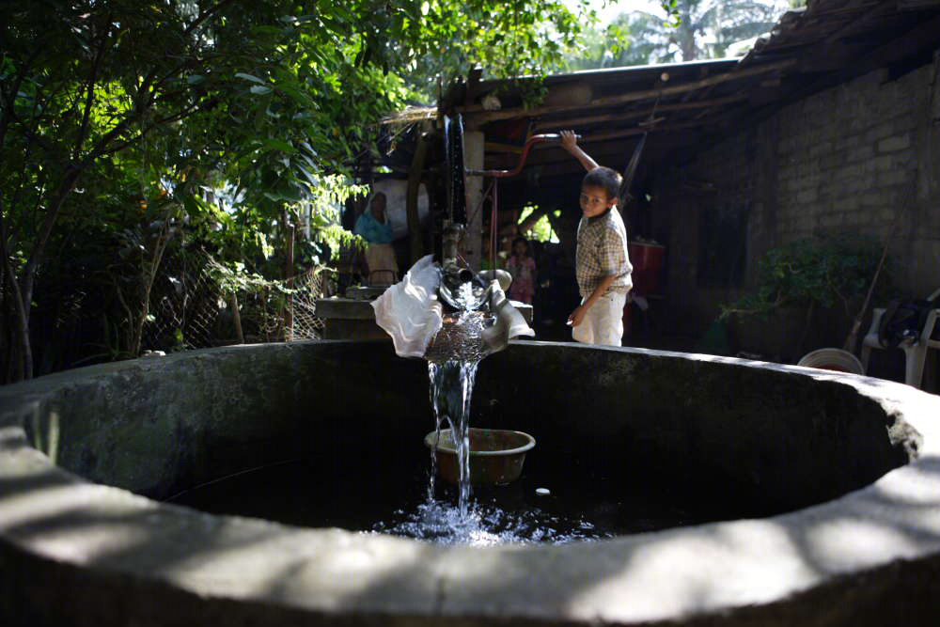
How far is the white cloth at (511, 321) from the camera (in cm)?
308.4
